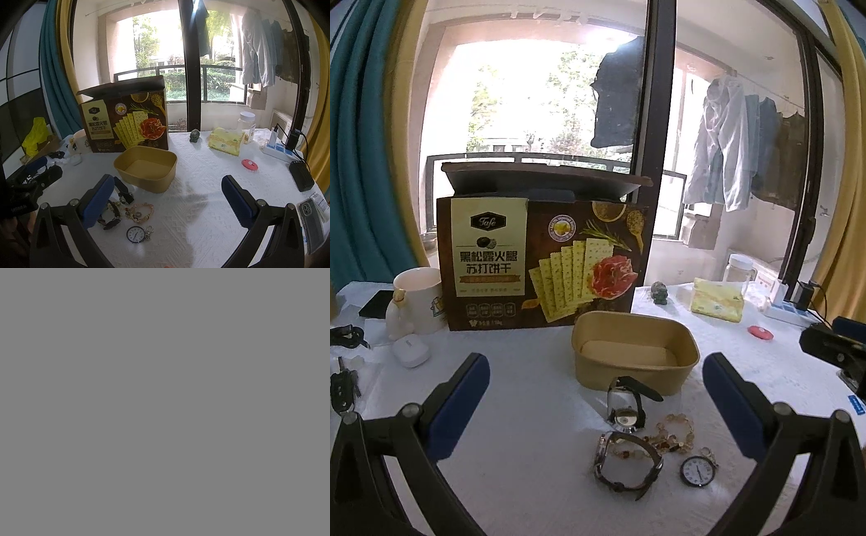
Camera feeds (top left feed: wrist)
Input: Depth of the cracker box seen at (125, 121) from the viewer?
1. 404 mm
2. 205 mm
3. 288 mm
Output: 1
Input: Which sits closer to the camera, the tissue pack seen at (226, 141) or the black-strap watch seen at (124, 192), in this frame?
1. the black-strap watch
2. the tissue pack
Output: 1
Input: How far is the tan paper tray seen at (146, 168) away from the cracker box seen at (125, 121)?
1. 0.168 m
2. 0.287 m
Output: 1
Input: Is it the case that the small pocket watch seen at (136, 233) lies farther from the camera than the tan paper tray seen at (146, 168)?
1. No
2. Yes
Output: 1
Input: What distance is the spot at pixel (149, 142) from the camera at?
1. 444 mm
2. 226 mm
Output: 1
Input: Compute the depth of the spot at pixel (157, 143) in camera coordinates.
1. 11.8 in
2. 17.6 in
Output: 2
